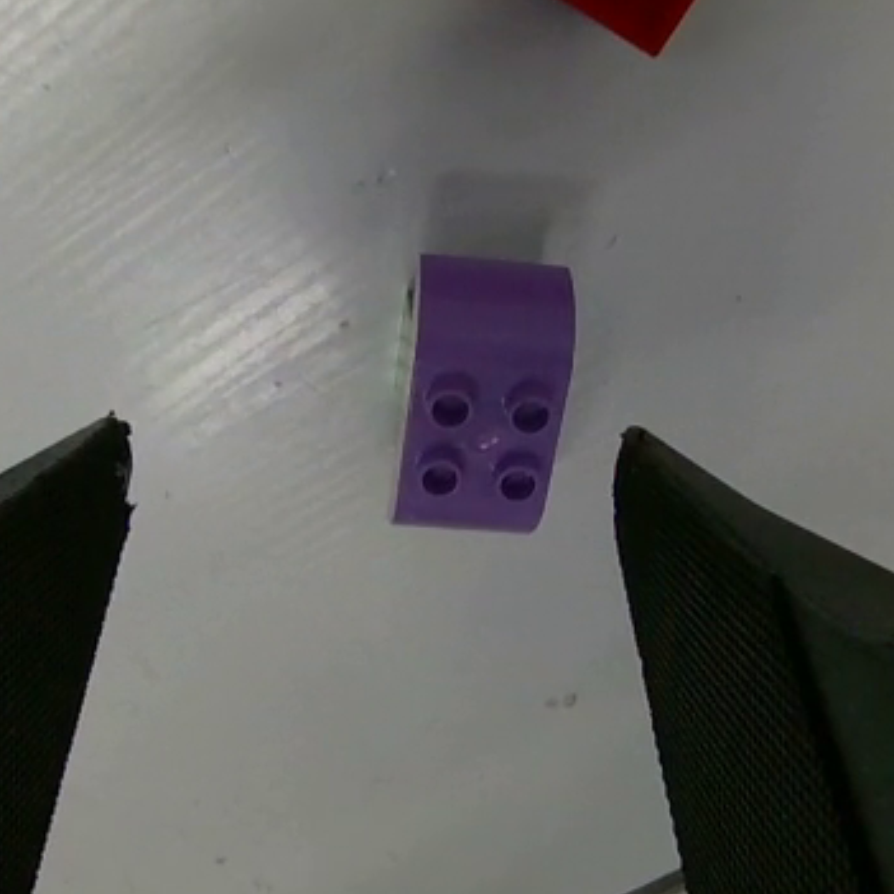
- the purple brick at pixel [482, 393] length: 0.06 m
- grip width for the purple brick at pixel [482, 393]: 0.03 m
